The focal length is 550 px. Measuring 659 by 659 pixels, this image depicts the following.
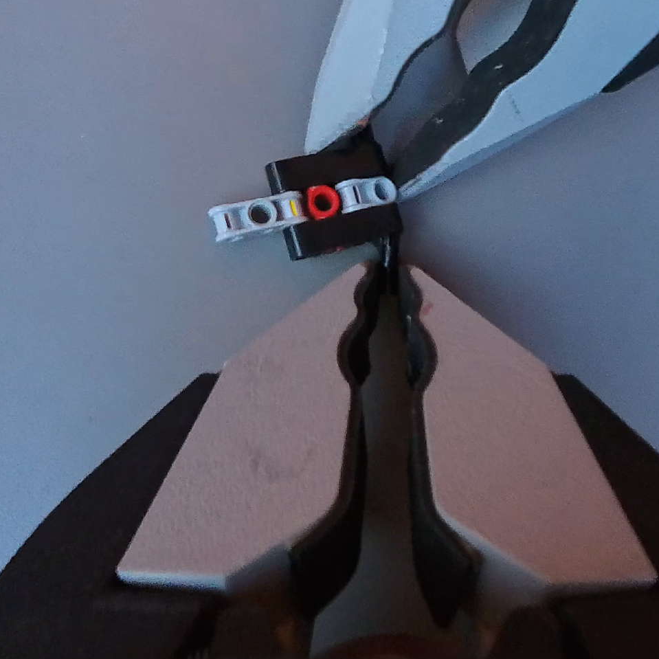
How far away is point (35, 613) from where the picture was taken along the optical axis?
6.5 centimetres

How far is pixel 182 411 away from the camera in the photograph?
0.091 m

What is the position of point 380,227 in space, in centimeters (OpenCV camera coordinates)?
(1.5, -2.7, 14.7)

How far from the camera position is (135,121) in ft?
0.454

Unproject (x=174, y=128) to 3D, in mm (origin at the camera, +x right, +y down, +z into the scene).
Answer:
(-37, -50, 142)

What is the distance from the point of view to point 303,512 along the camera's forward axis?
7.3 cm

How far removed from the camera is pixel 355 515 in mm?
76

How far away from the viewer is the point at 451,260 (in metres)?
0.166

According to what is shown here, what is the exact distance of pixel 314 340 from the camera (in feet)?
0.344

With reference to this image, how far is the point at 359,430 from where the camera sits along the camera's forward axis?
8.6 cm

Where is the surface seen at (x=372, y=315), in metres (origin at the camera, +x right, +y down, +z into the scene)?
(0.011, -0.003, 0.126)

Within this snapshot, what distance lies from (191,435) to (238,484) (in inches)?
0.52

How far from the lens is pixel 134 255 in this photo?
135 millimetres
